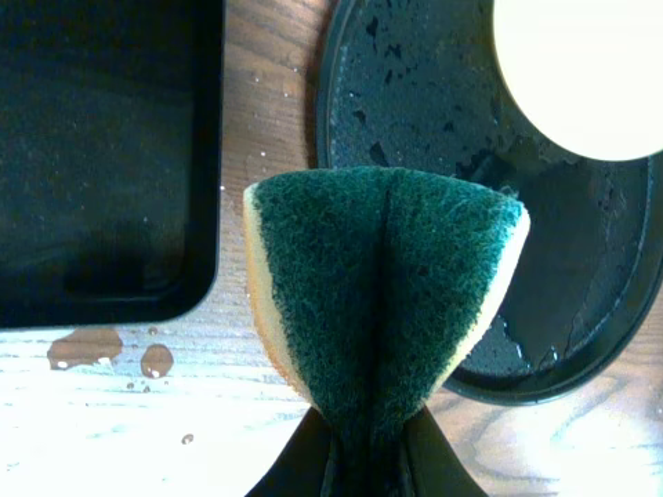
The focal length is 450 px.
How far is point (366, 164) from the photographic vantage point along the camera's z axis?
0.270 metres

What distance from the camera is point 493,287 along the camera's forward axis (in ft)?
0.249

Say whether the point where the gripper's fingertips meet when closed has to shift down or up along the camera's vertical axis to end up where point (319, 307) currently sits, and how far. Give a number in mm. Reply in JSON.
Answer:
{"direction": "up", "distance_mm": 24}

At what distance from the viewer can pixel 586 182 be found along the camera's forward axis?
357 mm

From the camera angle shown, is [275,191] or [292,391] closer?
[275,191]

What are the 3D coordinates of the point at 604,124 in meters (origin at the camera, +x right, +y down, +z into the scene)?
(0.202, -0.092, 0.316)

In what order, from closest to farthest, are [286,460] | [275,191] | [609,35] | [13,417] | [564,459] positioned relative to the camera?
[286,460]
[275,191]
[13,417]
[609,35]
[564,459]

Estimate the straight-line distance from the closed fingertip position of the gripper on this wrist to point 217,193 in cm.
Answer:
14.4

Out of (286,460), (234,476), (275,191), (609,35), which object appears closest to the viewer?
(286,460)

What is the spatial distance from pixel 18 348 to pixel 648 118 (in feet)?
1.349

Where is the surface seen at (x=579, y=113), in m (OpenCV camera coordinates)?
(0.183, -0.099, 0.316)

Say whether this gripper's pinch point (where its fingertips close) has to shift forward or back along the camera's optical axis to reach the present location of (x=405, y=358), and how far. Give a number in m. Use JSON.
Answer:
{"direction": "back", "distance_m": 0.022}

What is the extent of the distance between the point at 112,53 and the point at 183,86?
33 millimetres

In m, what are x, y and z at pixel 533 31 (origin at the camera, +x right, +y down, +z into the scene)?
(0.144, -0.154, 0.306)

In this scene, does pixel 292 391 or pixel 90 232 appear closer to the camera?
pixel 90 232

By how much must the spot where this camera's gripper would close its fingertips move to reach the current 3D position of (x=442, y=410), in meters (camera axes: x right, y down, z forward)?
(0.071, 0.078, 0.209)

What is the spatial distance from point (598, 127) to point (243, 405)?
30.9 cm

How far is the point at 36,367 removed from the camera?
0.209 meters

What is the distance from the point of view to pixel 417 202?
0.082m

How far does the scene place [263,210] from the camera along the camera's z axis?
0.083 meters

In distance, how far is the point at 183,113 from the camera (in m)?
0.229

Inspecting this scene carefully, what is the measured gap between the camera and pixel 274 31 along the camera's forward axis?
252 mm

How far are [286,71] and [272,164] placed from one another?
5.4cm

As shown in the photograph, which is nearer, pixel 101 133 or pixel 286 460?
pixel 286 460

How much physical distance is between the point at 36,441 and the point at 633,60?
42.8 cm

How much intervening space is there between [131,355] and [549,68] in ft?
1.062

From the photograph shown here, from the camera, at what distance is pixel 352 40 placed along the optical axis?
26.3 cm
